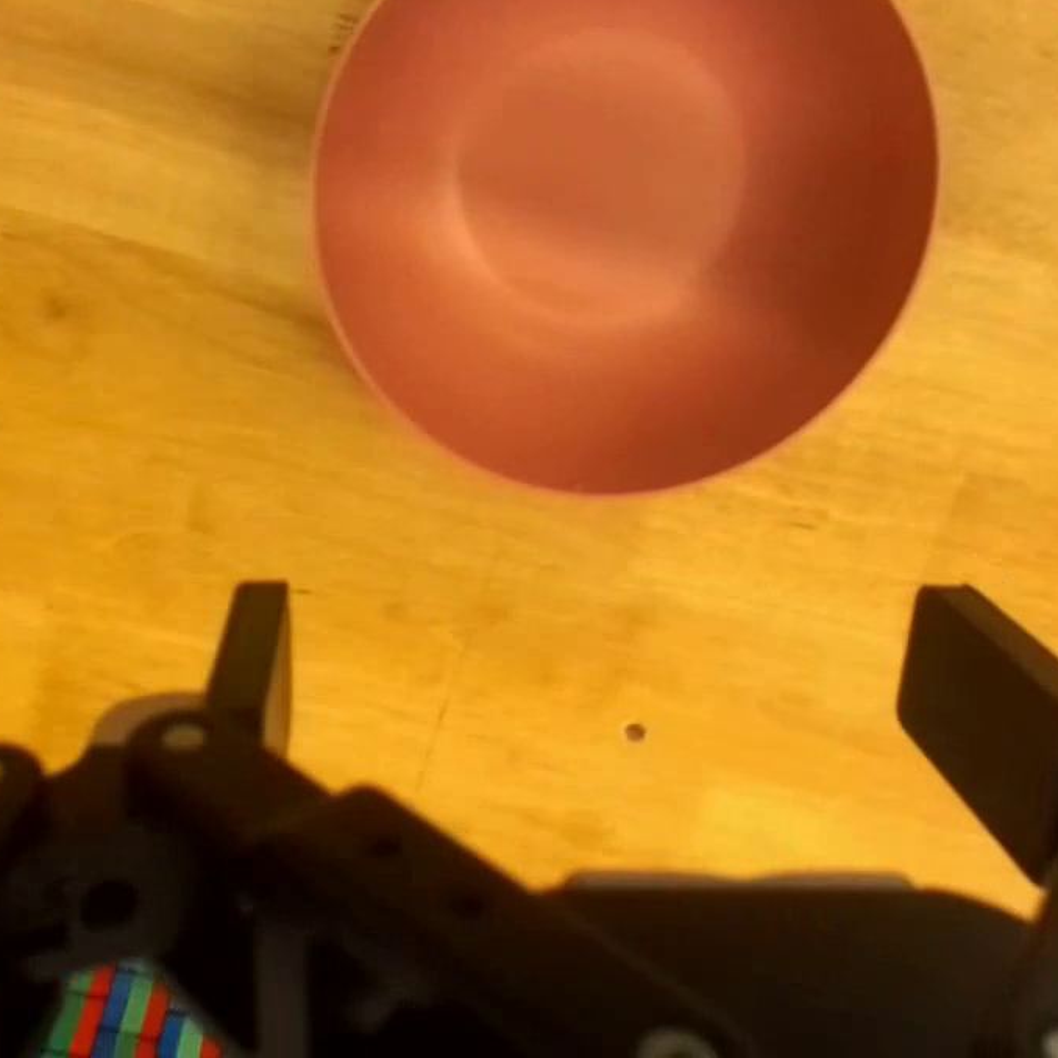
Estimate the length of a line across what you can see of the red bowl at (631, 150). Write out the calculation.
Actual size ~ 17.8 cm
Edge pixels: (314, 213), (932, 213)
Apparent size = 932 - 314 = 618 px
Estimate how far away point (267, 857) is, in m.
0.092
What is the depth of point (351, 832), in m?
0.092
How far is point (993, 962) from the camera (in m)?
0.087
